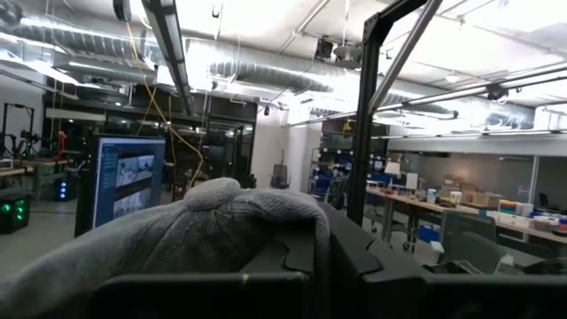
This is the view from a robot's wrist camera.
If you measured straight from pixel (485, 46) to pixel (415, 190) with a ruler, what would you get (m)? Number only. Answer: 2.30
If you measured straight from pixel (313, 130) to pixel (500, 113) with a ruler, what would you get (m)? Number only. Answer: 3.38
If you measured straight from pixel (305, 66) to pixel (192, 31) with a ruler, what would you get (m)? Number only. Answer: 1.79
